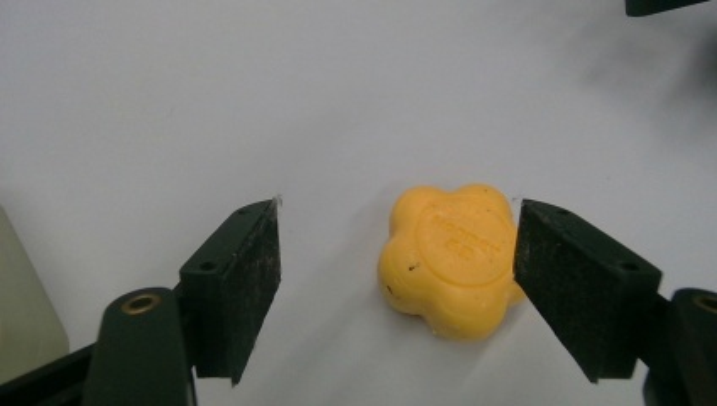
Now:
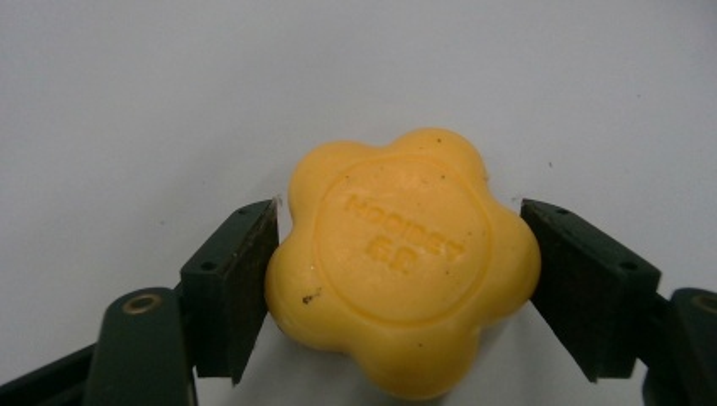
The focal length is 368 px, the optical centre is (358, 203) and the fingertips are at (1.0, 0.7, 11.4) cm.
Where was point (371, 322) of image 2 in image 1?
[445, 285]
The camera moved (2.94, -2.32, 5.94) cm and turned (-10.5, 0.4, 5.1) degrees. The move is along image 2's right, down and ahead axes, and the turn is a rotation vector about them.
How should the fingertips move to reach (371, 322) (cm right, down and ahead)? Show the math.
Match in image 1: (445, 285)
Lens distortion: small
With the camera's turn undone = (445, 285) rotated by (10.5, -0.4, -5.1) degrees = (444, 209)
Disparity in y = 209 - 322 = -113 px
Pixels from centre = 209 - 203 = 6 px
Depth = (focal length · move down - pixels from centre · move ahead) / disparity = (368 · (-2.32) - 6 · 5.94) / (-113) = (-853.76 - 35.64) / (-113) = -889.4 / (-113) = 7.9 cm
Right of the camera = (x - centre x) · depth / focal length = (371 - 358) · 7.9 / 368 = 0.3 cm
Down from the camera = (y - centre y) · depth / focal length = (322 - 203) · 7.9 / 368 = 2.6 cm
Offset = (right, down, depth) - fingertips = (0.3, 2.6, 7.9) - (1.0, 0.7, 11.4) = (-0.7, 1.9, -3.5) cm
Between the fingers? maybe
